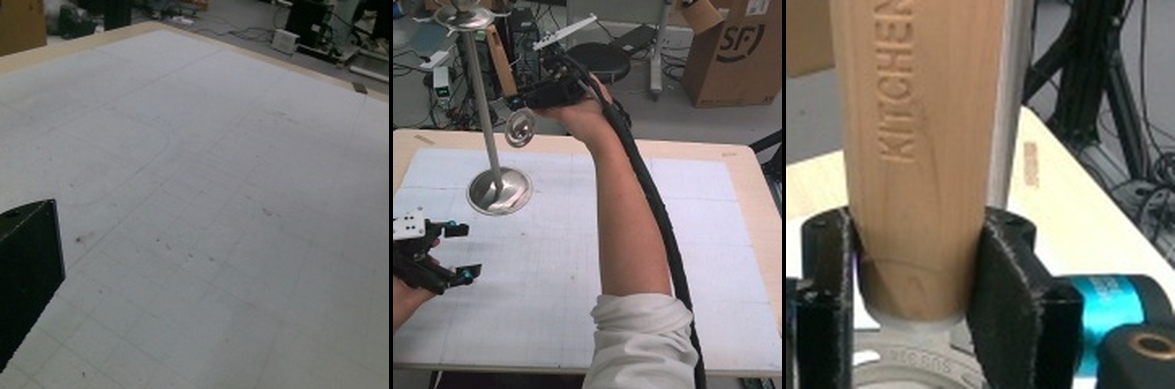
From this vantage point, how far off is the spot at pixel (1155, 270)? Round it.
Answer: 49 centimetres.
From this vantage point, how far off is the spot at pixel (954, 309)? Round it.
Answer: 11 centimetres.
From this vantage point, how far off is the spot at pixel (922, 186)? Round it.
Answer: 9 centimetres.
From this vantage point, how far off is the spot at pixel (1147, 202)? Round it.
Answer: 134 centimetres.
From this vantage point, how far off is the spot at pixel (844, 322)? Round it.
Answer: 7 centimetres.
